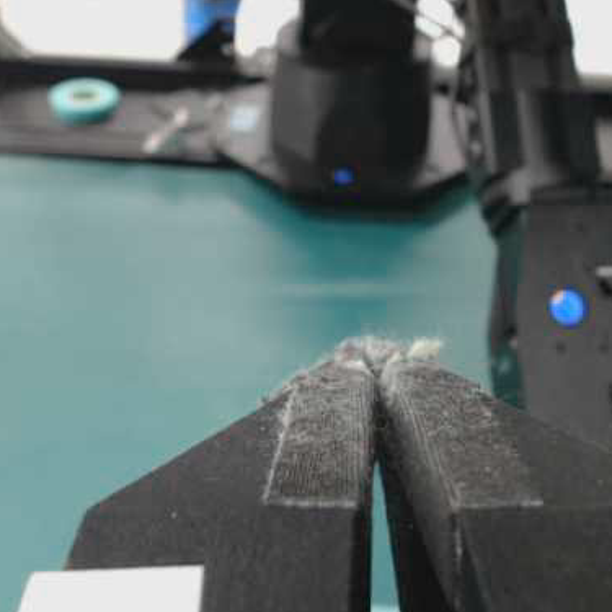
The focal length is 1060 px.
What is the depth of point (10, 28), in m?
0.959
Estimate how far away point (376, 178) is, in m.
0.746
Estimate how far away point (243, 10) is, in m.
1.006
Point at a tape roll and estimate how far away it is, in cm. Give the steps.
Location: (85, 97)
Edge pixels: (49, 102), (118, 102)
Size in the image = 118 − 49 = 69 px
True size ≈ 5.2 cm
Depth = focal length × true size / size in the image = 1060 × 5.2 / 69 = 79.9 cm
